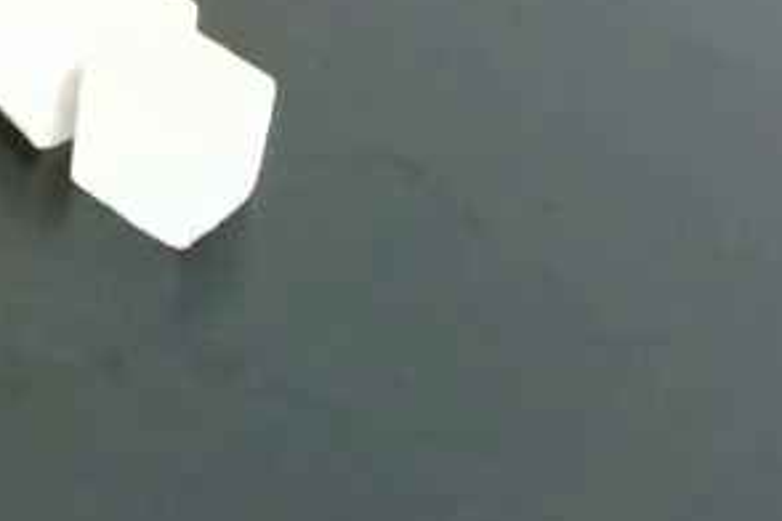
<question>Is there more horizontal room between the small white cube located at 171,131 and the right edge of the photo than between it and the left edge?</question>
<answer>Yes</answer>
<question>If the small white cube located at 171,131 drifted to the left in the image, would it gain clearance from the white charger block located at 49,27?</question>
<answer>No</answer>
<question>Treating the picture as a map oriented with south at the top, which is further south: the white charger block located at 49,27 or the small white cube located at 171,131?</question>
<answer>The white charger block</answer>
